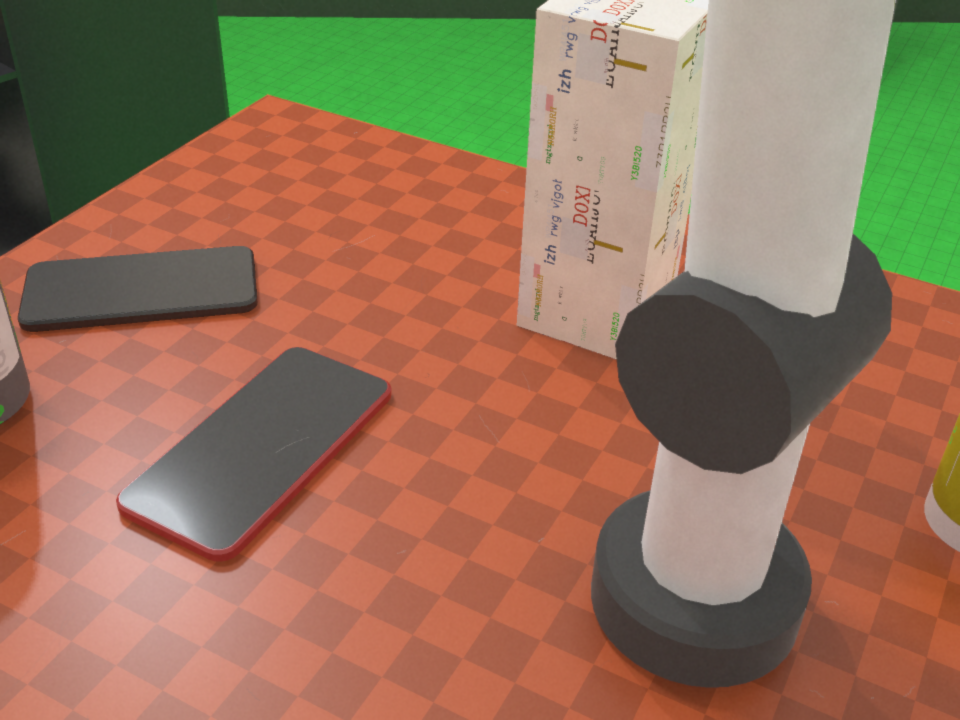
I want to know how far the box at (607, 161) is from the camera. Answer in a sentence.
It's about 600mm away.
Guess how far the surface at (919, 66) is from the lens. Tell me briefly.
Around 3350mm.
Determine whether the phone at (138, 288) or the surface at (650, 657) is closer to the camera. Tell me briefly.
Should be the surface at (650, 657).
